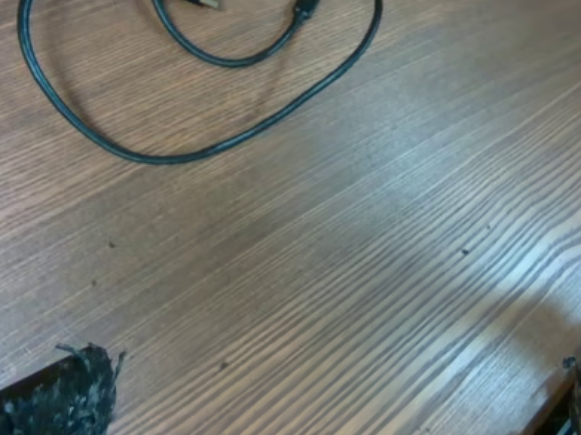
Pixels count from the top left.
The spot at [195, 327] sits 316 mm from the camera.
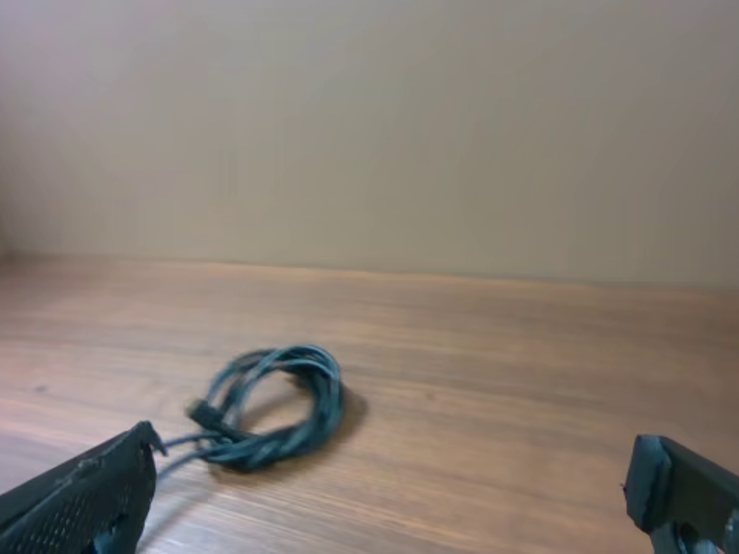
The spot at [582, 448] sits 358 mm from the camera.
